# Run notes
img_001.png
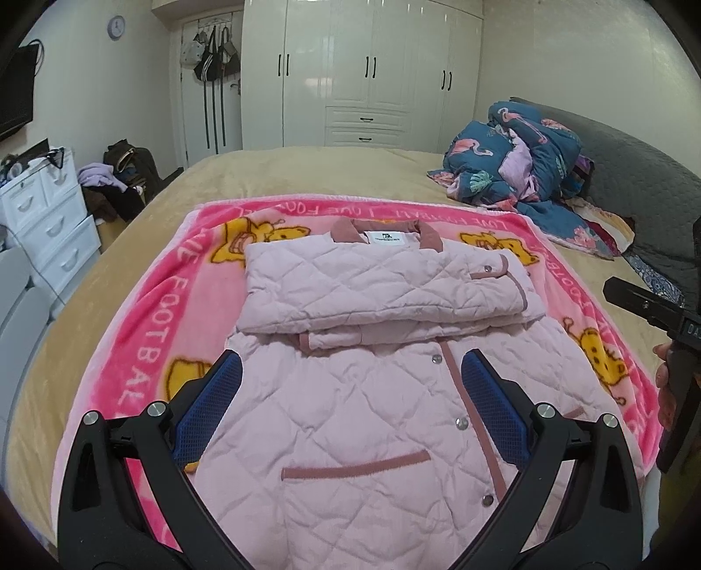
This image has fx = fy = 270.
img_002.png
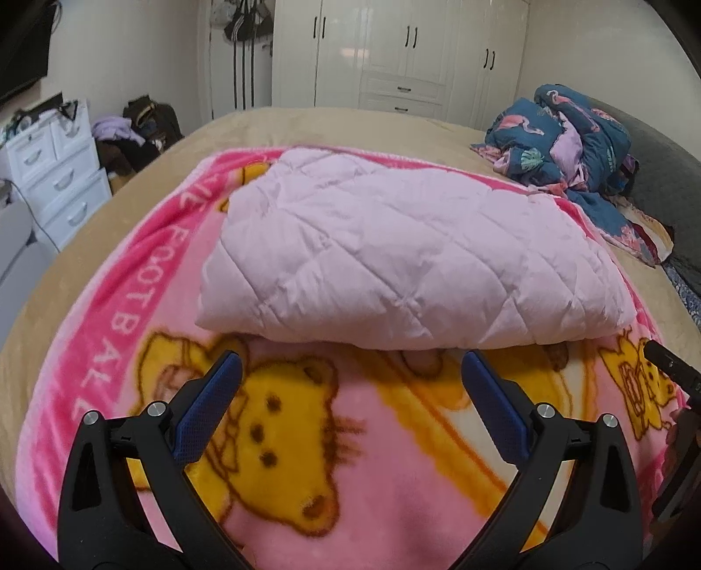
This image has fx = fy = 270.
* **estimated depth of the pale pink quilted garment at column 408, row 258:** 8.1 in
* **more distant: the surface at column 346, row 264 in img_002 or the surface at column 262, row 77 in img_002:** the surface at column 262, row 77 in img_002
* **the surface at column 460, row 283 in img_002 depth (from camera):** 8.0 in
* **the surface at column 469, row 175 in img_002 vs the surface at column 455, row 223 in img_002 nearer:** the surface at column 455, row 223 in img_002
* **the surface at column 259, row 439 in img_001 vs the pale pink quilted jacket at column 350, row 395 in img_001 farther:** the pale pink quilted jacket at column 350, row 395 in img_001
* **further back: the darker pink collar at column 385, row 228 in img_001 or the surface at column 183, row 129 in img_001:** the surface at column 183, row 129 in img_001
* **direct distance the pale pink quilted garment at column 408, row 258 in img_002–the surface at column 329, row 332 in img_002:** 3.2 in
